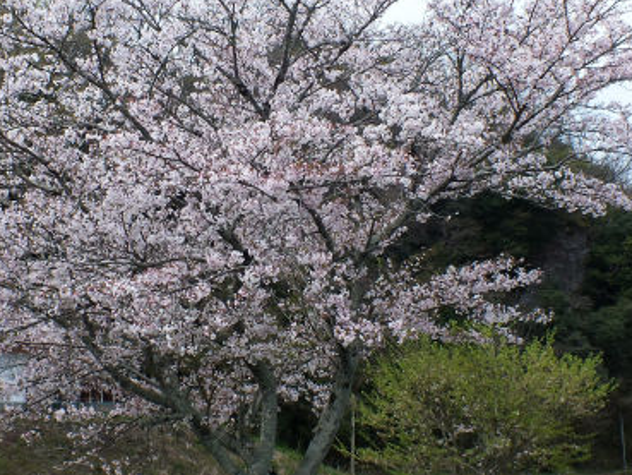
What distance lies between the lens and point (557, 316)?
3282 centimetres

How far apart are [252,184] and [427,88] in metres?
3.91

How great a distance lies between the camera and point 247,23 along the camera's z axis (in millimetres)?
10274

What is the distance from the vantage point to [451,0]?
10.2 meters

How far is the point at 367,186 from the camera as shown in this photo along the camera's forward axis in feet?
29.3

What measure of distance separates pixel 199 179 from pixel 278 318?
10.2ft

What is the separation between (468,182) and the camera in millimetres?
9824

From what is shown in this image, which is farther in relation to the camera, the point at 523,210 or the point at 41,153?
the point at 523,210

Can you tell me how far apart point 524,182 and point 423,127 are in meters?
1.46

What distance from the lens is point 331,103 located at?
10180 millimetres

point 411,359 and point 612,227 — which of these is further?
point 612,227

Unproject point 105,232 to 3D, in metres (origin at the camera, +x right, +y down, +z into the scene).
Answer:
(-2.05, -0.05, 8.80)

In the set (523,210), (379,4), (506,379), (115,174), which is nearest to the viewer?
(115,174)

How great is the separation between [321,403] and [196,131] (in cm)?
480

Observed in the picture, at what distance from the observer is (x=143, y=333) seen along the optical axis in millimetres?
8549

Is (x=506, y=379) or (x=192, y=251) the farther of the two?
(x=506, y=379)

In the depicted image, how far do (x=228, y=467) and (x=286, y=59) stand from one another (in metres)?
4.41

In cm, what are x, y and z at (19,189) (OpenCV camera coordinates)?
(-353, -57, 1070)

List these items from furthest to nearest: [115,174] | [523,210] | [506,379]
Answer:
[523,210] > [506,379] > [115,174]

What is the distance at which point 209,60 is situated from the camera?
1047cm

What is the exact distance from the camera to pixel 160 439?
80.3 ft

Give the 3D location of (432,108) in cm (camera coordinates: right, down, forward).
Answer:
(129, -142, 1008)

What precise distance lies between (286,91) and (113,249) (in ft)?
9.25
